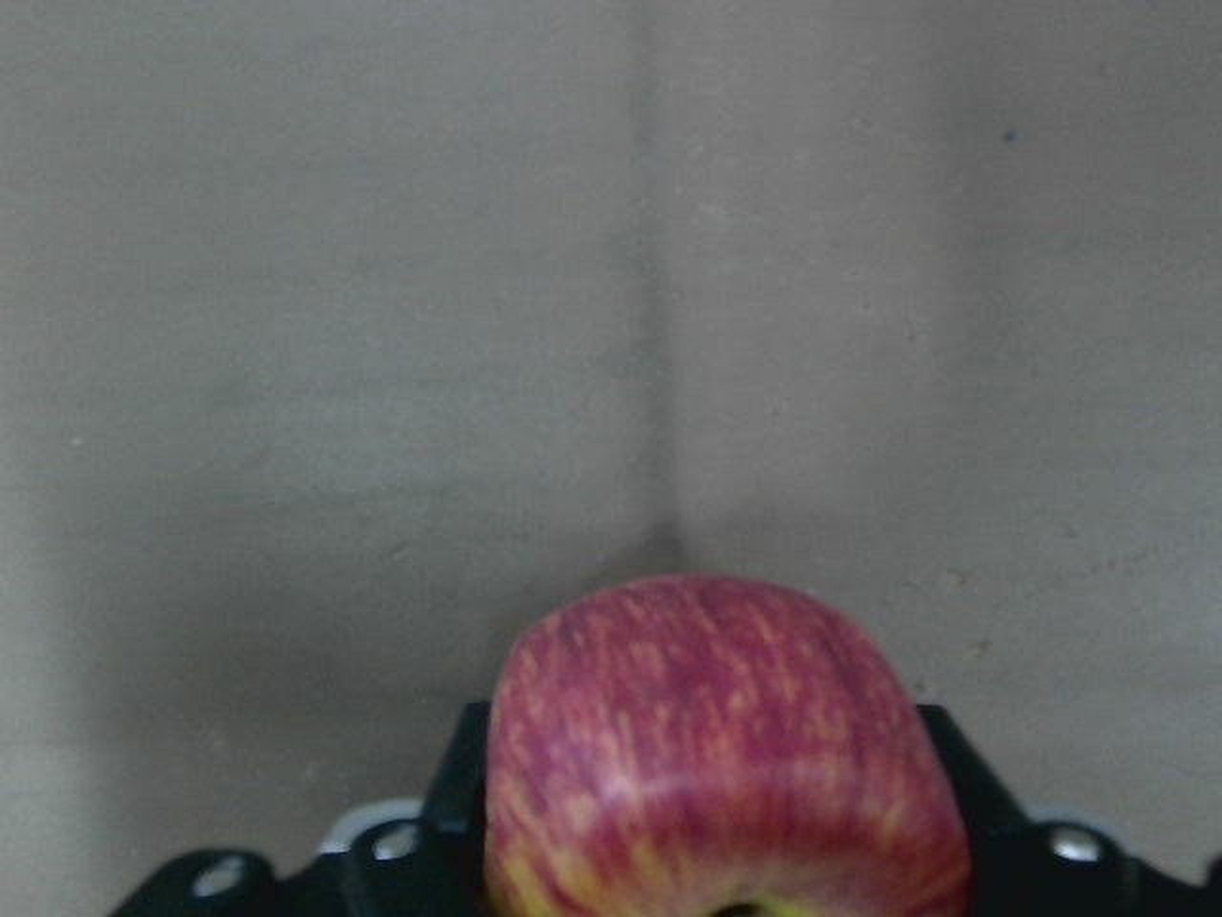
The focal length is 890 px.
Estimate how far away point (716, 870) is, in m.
0.095
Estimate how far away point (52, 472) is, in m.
0.155
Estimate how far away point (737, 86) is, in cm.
14.7
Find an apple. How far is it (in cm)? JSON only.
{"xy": [711, 749], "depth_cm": 9.7}
